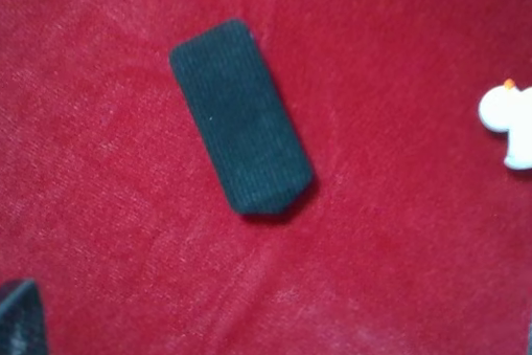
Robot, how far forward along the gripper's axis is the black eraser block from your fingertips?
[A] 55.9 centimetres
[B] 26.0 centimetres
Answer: [B]
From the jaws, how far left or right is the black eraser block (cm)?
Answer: 0.4 centimetres left.
